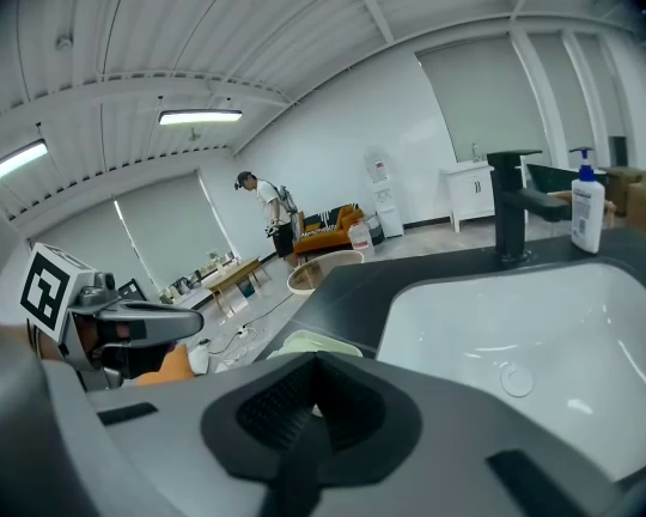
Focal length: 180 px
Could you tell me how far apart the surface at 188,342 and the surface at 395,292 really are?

8.4 feet

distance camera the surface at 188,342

5.9 feet

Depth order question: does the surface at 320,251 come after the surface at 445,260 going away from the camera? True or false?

true

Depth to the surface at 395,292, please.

1.0 feet

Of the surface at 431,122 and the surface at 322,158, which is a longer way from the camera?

the surface at 322,158

